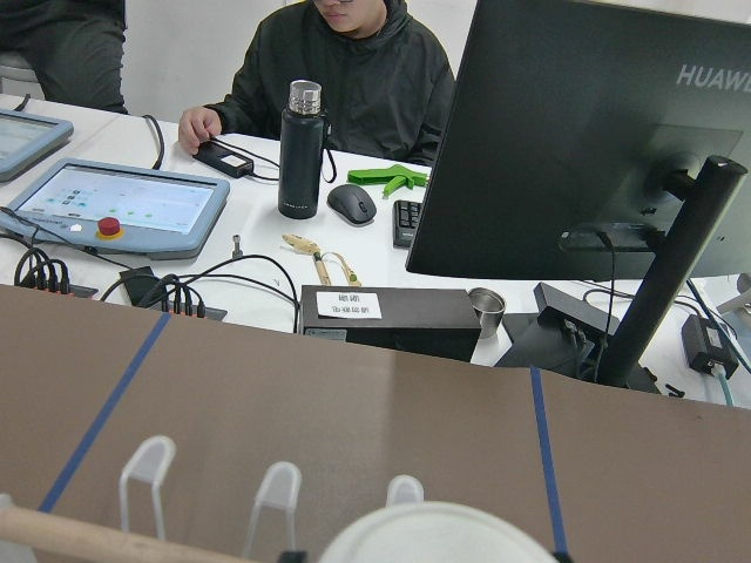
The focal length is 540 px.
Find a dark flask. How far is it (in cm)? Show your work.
Location: (303, 129)
Edges: (299, 218), (304, 81)
Span in pixels = sqrt((304 - 299)^2 + (218 - 81)^2) = 137 px
Real span: about 22.8 cm
Distance = focal length * real span / span in pixels = 540 * 22.8 / 137 = 89.9 cm
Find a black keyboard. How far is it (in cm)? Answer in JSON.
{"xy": [405, 210], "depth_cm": 99.5}
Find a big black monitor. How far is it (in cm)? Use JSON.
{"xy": [593, 108], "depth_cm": 52.9}
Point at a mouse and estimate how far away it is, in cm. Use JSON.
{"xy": [347, 199], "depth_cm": 97.7}
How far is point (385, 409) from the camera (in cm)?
52.0
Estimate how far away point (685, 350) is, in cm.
81.7
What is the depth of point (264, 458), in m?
0.460
